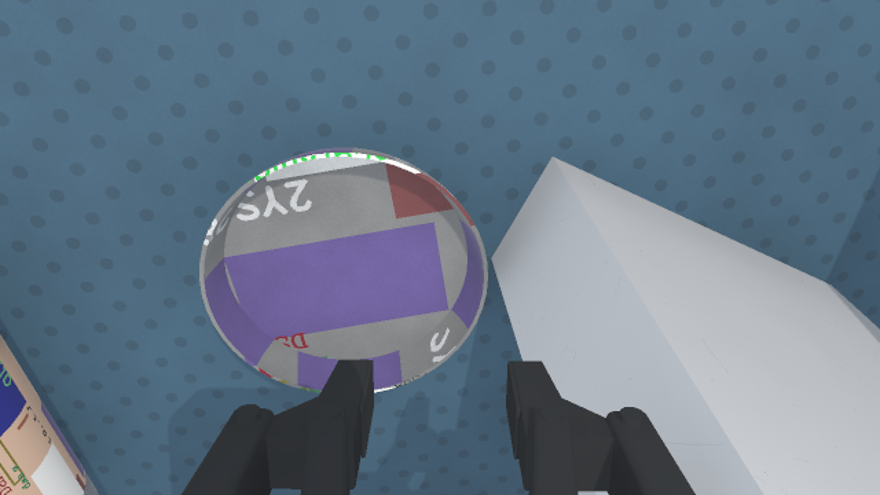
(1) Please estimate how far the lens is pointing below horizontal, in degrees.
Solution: 60°
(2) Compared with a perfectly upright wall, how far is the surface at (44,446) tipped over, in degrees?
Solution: 2°
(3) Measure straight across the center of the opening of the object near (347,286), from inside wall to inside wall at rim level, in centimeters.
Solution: 10 centimeters
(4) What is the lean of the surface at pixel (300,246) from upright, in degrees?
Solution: 90°
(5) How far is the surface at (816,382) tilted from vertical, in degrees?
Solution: 0°
